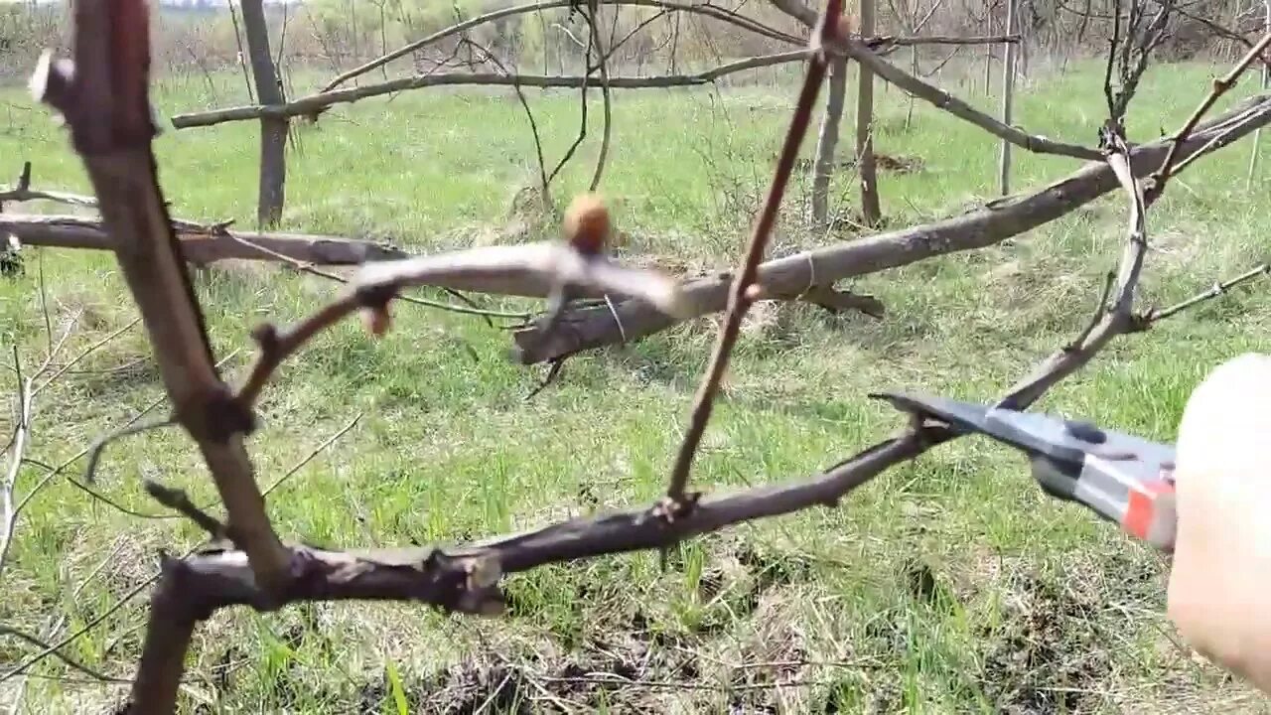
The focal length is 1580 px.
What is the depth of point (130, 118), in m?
0.329
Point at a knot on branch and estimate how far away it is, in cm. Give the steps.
Pixel: (216, 416)
Edge pixels: (177, 416), (254, 416)
Size in pixels = 254 - 177 = 77 px
Actual size ~ 1.8 cm
Distance from the camera = focal length * actual size / size in pixels = 1580 * 1.8 / 77 = 36.9 cm
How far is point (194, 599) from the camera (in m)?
0.437
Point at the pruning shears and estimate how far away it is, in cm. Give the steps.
Pixel: (1075, 462)
Edge pixels: (872, 396), (1172, 505)
Size in pixels = sqrt((1172 - 872)**2 + (505 - 396)**2) = 319 px
Actual size ~ 10.4 cm
Distance from the camera = focal length * actual size / size in pixels = 1580 * 10.4 / 319 = 51.5 cm
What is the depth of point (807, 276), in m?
0.691
